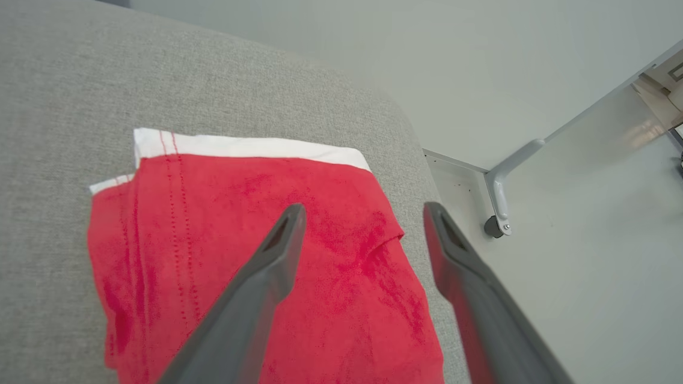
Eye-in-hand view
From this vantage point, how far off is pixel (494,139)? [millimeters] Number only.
868
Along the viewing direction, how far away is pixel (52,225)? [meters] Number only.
0.146
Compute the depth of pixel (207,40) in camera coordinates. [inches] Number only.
10.4
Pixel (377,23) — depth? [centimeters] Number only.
56.9
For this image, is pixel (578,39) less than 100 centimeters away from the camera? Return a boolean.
True
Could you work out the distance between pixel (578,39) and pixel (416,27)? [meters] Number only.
0.368
